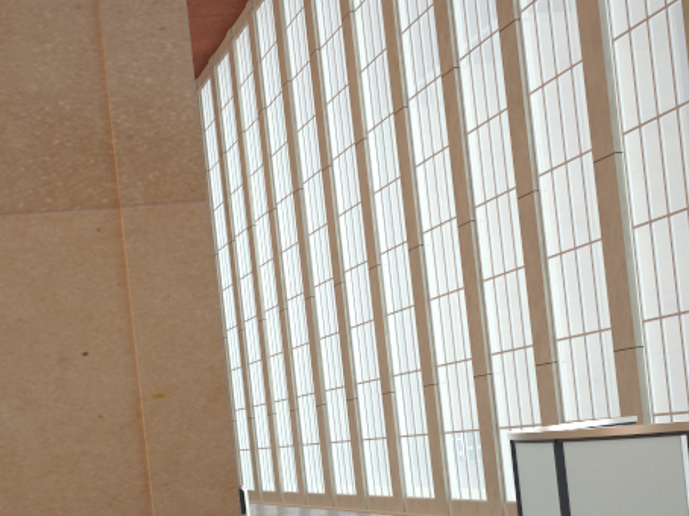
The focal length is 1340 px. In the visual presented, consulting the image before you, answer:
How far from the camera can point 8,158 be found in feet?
26.8

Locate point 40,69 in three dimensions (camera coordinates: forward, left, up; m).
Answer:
(8.32, 1.86, 1.15)

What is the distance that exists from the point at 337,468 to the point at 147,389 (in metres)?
34.8

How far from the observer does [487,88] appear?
1192 inches

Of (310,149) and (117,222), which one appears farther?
(310,149)

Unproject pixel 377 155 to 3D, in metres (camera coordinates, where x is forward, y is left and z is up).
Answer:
(37.14, -0.85, 2.72)

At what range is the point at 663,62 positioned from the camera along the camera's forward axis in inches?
928

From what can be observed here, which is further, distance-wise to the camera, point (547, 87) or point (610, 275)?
point (547, 87)

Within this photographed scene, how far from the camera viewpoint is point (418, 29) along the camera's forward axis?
33.9m

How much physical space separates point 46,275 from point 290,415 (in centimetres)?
3911

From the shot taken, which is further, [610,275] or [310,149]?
[310,149]

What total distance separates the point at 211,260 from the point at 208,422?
1.02 meters

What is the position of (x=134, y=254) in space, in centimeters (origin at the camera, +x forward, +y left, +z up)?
(827, 129, 3)

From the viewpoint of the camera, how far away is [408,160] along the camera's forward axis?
114ft

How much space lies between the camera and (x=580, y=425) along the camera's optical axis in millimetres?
19574

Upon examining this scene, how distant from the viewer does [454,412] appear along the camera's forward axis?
33020 millimetres

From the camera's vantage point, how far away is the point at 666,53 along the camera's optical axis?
77.1ft

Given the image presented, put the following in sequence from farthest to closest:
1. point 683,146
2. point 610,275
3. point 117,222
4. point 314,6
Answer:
point 314,6
point 610,275
point 683,146
point 117,222

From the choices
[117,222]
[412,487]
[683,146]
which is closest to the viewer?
[117,222]

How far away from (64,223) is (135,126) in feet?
2.47

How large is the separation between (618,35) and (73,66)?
17993 millimetres

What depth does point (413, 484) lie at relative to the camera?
35971mm

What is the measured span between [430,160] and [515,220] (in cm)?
488
